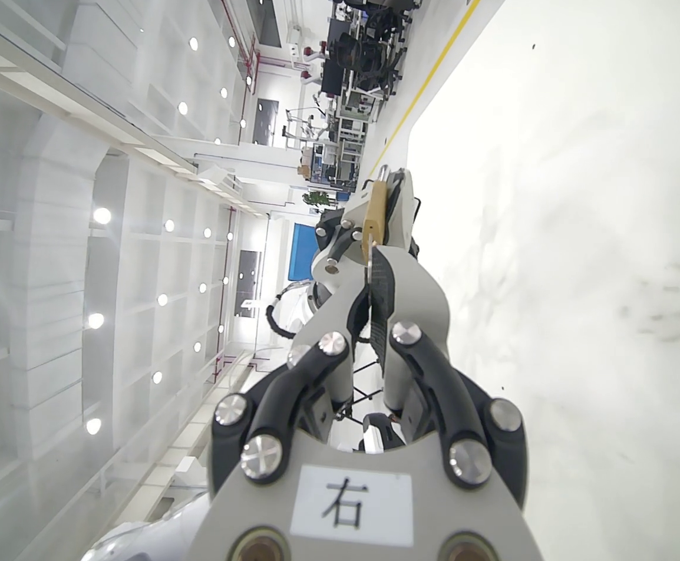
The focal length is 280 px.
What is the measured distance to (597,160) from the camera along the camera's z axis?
0.605 feet

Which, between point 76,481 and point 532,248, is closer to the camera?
point 532,248

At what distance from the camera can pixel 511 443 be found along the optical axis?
0.247ft

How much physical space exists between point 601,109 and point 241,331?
24.954 feet

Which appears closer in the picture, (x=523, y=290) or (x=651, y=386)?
(x=651, y=386)

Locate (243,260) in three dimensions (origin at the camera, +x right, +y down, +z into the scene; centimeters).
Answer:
(-236.8, -51.1, 712.2)

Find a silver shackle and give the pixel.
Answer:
[382, 172]

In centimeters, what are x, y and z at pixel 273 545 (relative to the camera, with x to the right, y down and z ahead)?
(-1.4, 5.6, 5.9)

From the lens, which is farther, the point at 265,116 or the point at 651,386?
the point at 265,116

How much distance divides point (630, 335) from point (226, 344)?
7822mm

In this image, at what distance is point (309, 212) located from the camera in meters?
6.943

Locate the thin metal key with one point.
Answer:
(368, 260)

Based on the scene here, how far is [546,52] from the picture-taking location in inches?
9.22

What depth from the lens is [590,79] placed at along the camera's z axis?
0.189m

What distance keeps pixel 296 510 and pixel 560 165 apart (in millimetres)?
296

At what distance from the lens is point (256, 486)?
0.069m

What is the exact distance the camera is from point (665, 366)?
0.136m

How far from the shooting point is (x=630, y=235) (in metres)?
0.160

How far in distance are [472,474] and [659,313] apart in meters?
0.173
